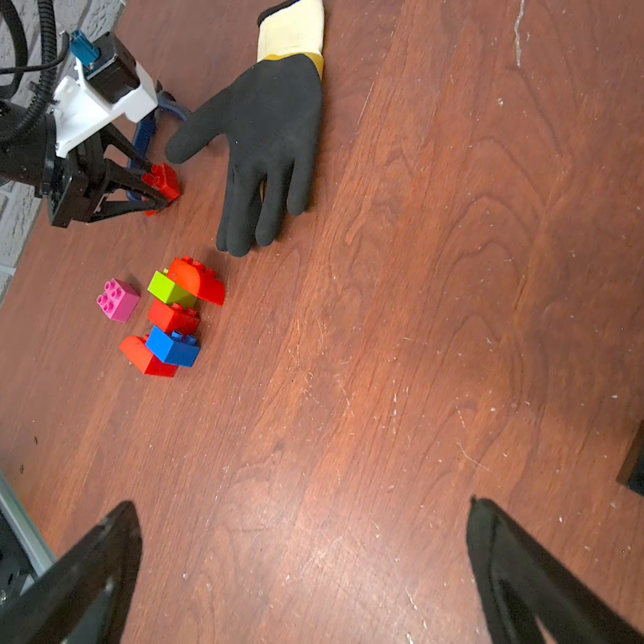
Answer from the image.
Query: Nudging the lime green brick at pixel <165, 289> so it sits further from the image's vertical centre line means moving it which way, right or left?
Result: Left
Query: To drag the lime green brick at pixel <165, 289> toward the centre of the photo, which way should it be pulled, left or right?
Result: Right
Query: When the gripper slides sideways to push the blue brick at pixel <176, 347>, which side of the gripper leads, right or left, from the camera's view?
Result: Left
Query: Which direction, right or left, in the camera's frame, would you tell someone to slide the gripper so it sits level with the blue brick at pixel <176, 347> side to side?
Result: Left
